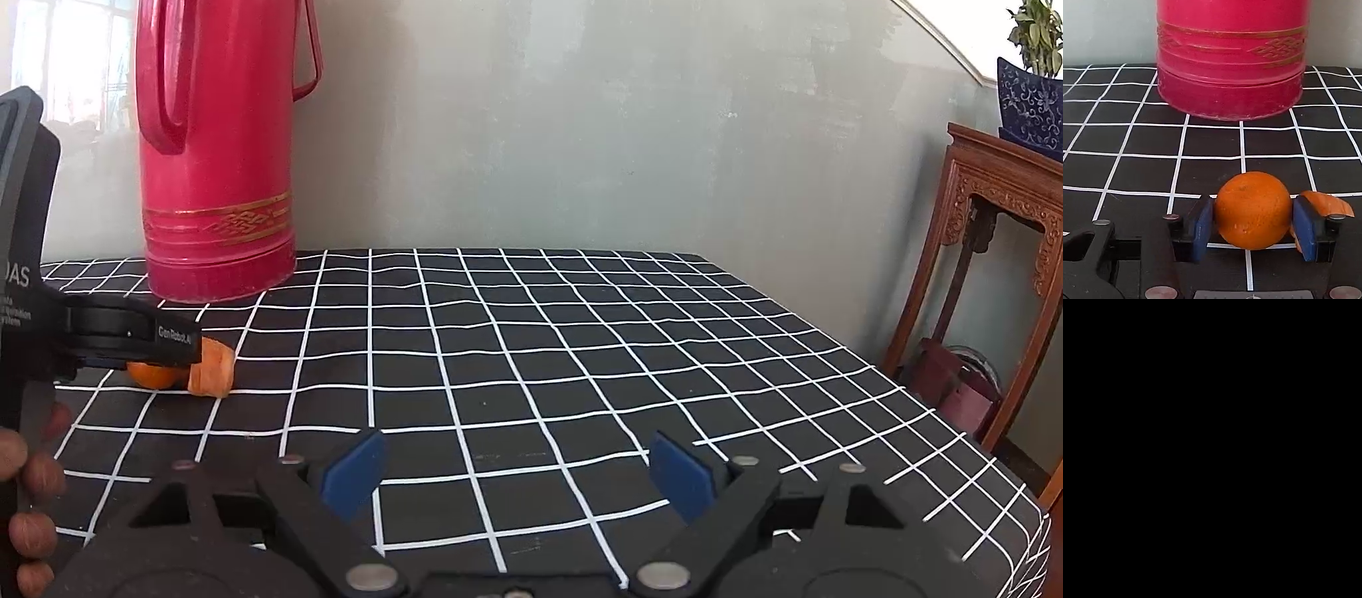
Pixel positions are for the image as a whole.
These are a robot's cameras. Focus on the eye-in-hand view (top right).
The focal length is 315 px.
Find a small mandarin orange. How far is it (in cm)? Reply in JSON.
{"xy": [1253, 209], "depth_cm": 13.1}
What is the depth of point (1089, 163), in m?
0.206
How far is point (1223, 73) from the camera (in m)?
0.246
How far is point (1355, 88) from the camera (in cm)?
33.5
